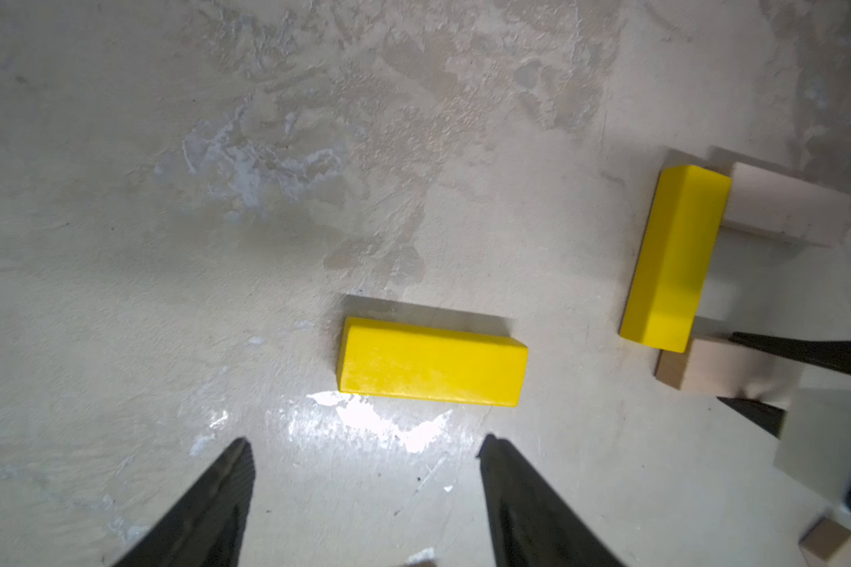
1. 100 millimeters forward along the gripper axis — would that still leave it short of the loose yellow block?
No.
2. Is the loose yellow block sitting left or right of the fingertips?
That's right.
